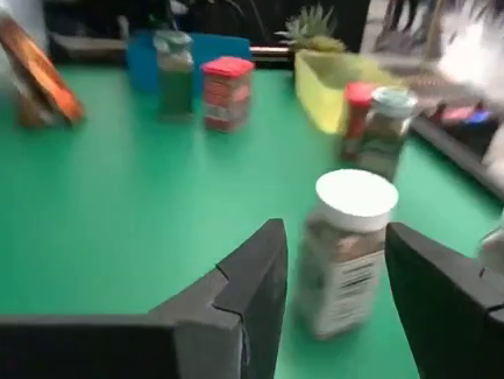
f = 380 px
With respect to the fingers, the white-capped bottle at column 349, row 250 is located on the right.
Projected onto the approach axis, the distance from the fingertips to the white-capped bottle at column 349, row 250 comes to 86 mm.
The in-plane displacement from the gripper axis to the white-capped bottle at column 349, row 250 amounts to 16 mm right and 59 mm down.
